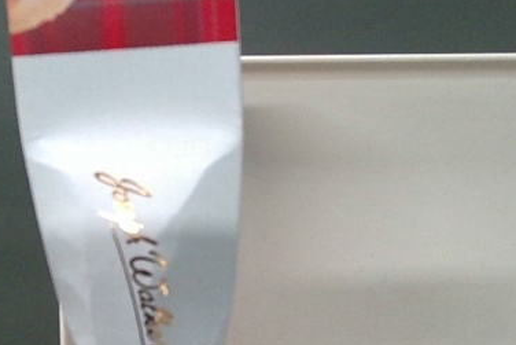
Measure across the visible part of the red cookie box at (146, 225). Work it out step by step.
True size: about 3.6 cm
Edge pixels: (42, 233), (237, 219)
Size in the image = sqrt((237 - 42)^2 + (233 - 219)^2) = 196 px
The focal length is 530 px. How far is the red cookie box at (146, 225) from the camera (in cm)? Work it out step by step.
Depth = focal length * true size / size in the image = 530 * 3.6 / 196 = 9.7 cm
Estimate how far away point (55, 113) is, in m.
0.097
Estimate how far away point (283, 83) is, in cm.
23.7
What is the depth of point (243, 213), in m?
0.237
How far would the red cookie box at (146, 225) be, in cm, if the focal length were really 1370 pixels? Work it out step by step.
Depth = focal length * true size / size in the image = 1370 * 3.6 / 196 = 25.2 cm
